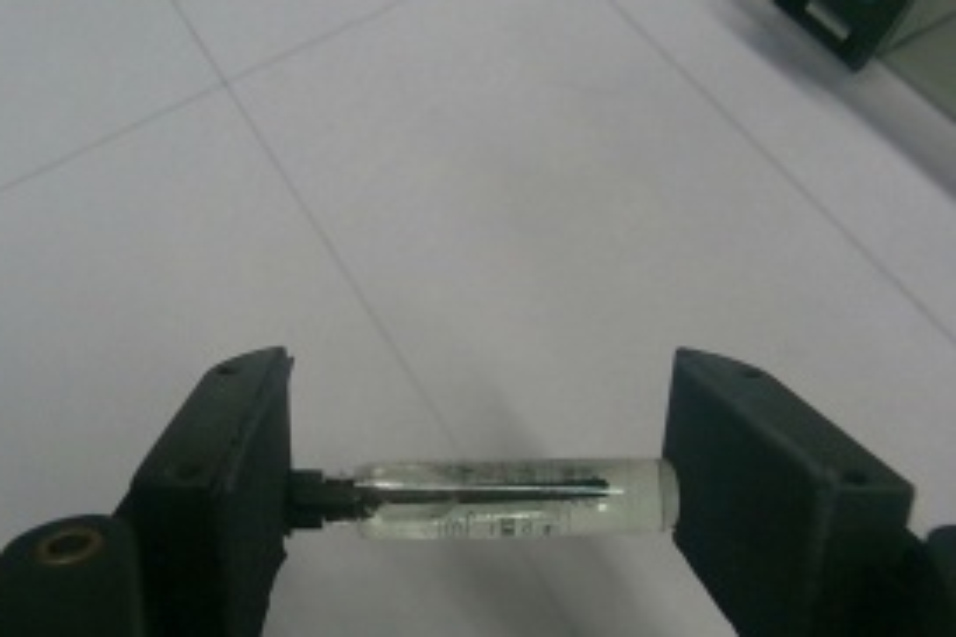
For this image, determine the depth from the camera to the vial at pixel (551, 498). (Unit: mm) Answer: about 83 mm
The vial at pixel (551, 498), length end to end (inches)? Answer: about 1.4 in
